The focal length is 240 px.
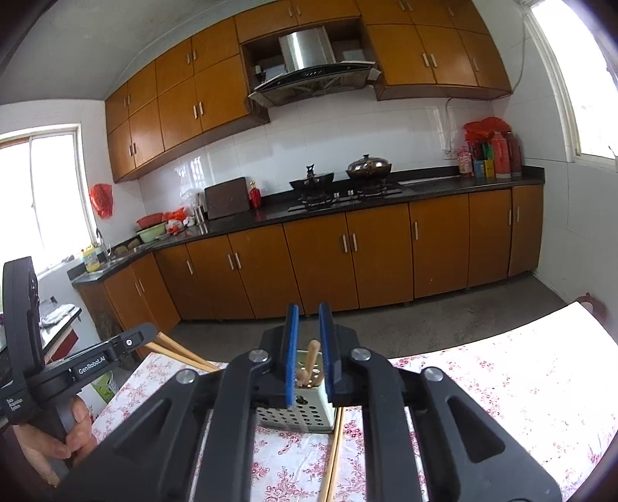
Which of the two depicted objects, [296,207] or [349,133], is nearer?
[296,207]

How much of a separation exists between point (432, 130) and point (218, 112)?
1.63 meters

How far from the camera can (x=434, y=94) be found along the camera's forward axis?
4.381 ft

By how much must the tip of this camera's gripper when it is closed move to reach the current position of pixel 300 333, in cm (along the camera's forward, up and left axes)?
(137.8, -49.9, 5.0)

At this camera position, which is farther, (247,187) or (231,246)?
(247,187)

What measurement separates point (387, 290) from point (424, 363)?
1.13m

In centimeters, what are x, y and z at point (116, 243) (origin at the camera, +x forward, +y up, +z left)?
(172.2, 8.1, 183.4)

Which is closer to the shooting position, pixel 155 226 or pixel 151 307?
pixel 151 307

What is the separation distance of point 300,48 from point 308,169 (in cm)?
92.3

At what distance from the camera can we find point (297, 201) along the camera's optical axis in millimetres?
1730

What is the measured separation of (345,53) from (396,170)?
1094 millimetres

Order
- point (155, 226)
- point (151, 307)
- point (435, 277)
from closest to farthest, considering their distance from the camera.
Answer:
point (435, 277) < point (151, 307) < point (155, 226)

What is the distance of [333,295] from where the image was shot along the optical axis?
1.52m

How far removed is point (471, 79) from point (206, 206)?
7.857 feet

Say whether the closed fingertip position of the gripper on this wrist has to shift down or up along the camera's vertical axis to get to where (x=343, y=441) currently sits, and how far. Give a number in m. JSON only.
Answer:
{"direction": "down", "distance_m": 0.247}

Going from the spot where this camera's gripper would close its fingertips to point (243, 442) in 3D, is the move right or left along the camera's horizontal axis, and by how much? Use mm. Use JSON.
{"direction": "left", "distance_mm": 17}

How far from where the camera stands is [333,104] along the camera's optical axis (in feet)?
5.23

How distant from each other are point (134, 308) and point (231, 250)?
0.88 meters

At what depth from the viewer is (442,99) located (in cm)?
142.0

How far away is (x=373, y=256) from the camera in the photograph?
1.39m

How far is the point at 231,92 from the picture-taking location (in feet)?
4.30

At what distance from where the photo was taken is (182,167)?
1945mm

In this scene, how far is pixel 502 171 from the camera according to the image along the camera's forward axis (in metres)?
1.22

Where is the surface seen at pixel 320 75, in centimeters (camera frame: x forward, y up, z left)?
(116.9, 109.5, -7.5)

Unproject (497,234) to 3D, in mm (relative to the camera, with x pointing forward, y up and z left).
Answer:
(1200, 115, -1252)

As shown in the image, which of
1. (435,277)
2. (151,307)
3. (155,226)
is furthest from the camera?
(155,226)

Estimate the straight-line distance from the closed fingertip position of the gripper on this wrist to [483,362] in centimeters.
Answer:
41.4
